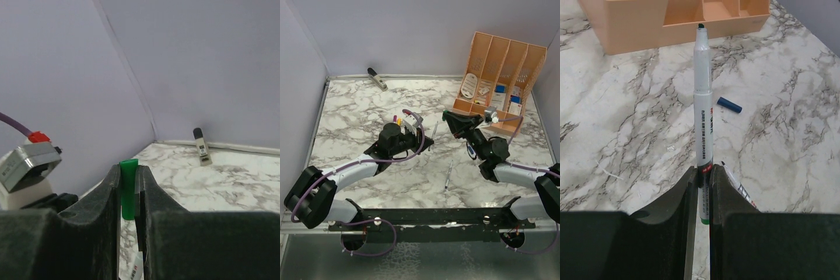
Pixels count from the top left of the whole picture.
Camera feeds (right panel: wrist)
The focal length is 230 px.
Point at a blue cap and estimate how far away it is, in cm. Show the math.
Position in the image: (728, 105)
Edge pixels: (718, 99), (741, 111)
Size in pixels = sqrt((741 - 718)^2 + (111 - 99)^2) = 26 px
Actual size ≈ 4.1 cm
Depth = focal length * actual size / size in pixels = 230 * 4.1 / 26 = 36.3 cm
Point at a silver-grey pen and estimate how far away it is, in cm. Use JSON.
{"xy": [703, 99], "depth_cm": 11.4}
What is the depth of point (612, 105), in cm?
30.1
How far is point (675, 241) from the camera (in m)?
0.065
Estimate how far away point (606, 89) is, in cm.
30.7
